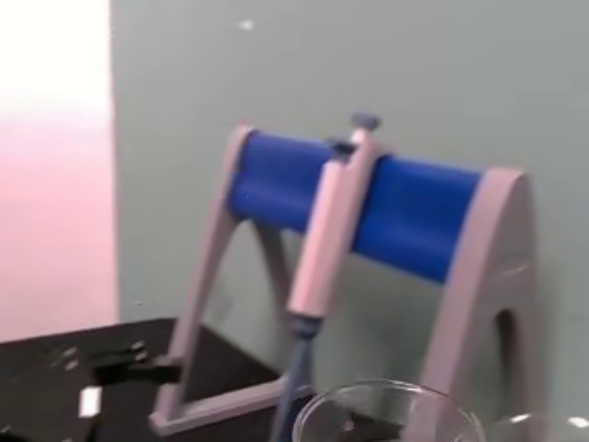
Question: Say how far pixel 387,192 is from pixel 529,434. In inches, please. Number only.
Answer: 7.1

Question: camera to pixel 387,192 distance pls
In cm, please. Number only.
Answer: 42.5

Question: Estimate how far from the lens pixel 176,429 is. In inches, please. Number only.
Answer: 23.0

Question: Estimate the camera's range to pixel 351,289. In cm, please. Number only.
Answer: 62.0

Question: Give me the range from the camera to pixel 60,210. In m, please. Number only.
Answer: 1.058

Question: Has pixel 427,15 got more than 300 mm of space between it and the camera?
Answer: Yes

